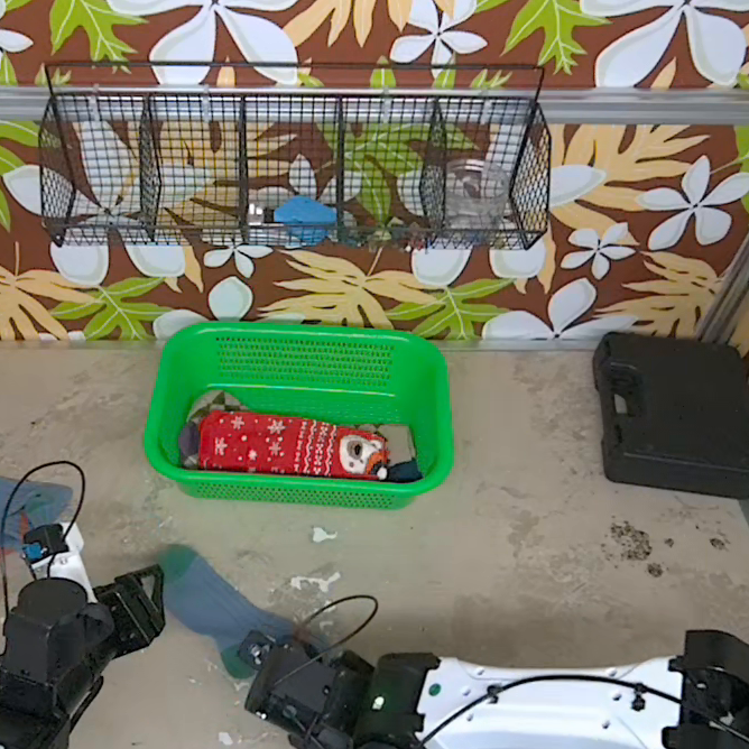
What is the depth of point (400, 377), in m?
1.154
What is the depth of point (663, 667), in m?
0.492
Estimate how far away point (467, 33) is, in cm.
90.3
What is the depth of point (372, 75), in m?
0.938
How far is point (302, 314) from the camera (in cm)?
122.8
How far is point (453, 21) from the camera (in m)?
0.889
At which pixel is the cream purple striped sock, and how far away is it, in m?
(403, 465), 1.054 m
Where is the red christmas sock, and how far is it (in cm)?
(224, 440), 106.0 cm
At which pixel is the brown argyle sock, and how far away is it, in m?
(219, 399), 1.114 m
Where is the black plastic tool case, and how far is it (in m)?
(682, 414), 1.098 m
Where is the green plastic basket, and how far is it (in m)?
(342, 416), 1.140 m
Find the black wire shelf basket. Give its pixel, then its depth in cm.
(177, 154), 99.7 cm
